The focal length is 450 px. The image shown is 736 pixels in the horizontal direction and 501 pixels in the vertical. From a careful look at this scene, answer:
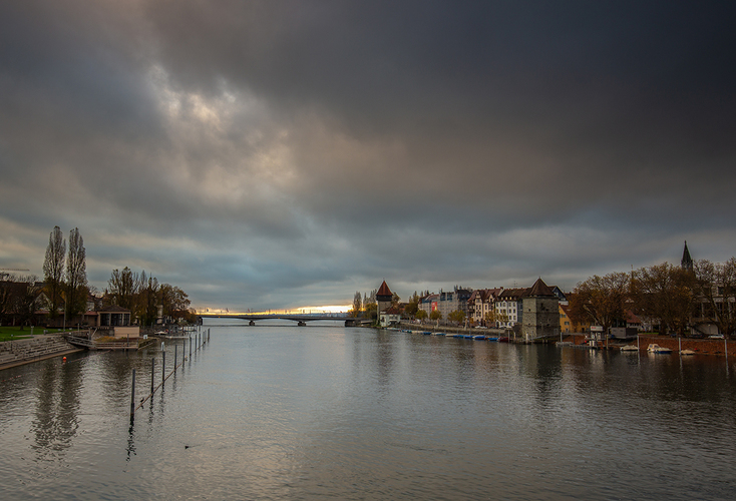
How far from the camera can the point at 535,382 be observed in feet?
164

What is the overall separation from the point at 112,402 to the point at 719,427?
43475 mm

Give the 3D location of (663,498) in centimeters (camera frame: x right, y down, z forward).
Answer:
(1229, 1033, 1875)

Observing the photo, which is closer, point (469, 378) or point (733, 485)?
point (733, 485)

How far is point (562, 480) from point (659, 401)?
79.6 feet

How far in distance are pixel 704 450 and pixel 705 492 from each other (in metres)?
6.99

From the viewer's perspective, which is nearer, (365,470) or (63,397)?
(365,470)

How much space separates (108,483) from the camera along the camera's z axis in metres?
19.5

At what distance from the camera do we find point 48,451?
22844mm

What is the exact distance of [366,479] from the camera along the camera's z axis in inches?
813

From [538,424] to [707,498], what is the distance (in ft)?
40.6

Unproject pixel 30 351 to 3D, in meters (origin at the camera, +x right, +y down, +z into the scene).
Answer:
(-42.58, 12.72, 56.84)

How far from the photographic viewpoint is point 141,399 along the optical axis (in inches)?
1446

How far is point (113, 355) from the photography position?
70.4 m

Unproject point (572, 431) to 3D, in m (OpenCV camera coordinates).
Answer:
(13.07, 11.60, 28.86)

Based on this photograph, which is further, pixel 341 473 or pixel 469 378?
pixel 469 378

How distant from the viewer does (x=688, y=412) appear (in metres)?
34.4

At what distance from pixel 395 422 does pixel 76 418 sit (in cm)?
2108

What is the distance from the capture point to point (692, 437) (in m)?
27.5

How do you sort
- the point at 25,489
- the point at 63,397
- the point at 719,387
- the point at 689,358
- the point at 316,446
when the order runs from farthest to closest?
the point at 689,358
the point at 719,387
the point at 63,397
the point at 316,446
the point at 25,489

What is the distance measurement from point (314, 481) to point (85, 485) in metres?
9.66

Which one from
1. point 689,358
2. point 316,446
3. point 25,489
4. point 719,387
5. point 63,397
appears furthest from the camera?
point 689,358

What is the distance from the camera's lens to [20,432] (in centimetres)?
2570
